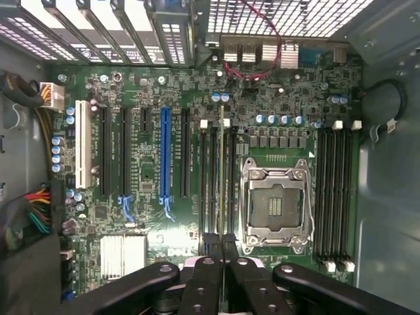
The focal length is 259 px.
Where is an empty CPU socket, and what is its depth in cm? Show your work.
Location: (274, 204)
Endpoints: (275, 245), (278, 168)
Apparent span = sqrt((278 - 275)^2 + (245 - 168)^2) = 77 px
Physical span: about 8.3 cm
Depth = focal length * physical span / apparent span = 259 * 8.3 / 77 = 27.9 cm
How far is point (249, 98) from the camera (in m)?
0.271
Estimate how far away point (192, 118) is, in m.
0.269
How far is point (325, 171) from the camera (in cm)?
27.7
